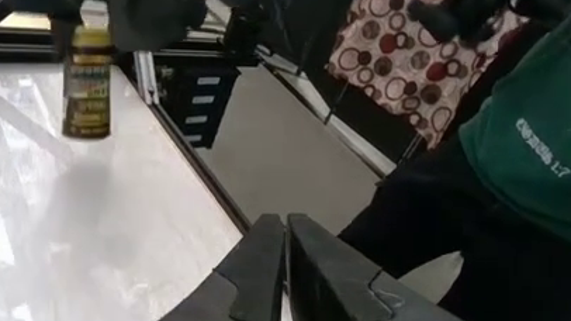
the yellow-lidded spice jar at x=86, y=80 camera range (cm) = 42.3
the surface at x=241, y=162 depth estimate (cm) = 198.5
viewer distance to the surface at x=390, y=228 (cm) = 71.1
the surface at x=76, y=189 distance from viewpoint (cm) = 45.0
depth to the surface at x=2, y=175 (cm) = 42.4
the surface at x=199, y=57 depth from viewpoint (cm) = 76.9
